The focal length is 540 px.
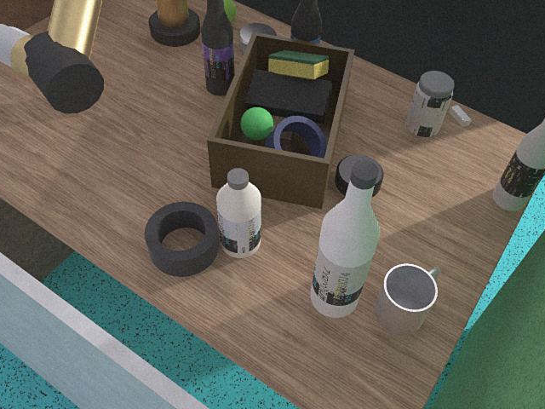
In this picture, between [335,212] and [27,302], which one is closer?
[335,212]

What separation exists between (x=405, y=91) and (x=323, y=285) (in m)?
0.560

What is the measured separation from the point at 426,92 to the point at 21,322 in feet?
2.638

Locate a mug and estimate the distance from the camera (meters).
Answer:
(407,294), 0.846 meters

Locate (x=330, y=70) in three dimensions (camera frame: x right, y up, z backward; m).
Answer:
(0.116, 0.266, -1.070)

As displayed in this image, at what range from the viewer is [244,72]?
1.008 meters

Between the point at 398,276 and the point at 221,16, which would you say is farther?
the point at 221,16

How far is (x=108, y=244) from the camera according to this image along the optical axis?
2.933ft

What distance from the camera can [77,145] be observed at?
1.024 meters

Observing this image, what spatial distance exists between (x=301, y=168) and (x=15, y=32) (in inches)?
18.86

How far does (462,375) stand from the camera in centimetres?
121.1

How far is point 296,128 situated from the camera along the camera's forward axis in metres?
0.964

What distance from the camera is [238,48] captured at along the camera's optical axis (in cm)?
121.4

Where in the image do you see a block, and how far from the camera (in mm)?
[460, 116], 1080 mm

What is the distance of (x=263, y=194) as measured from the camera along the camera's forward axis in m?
0.954

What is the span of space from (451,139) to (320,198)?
32.8 cm

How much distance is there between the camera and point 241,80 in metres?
0.994

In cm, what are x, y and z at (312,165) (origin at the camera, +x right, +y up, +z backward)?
(6.5, 6.2, -86.5)

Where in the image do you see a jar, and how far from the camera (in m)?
[430, 103], 0.987 m
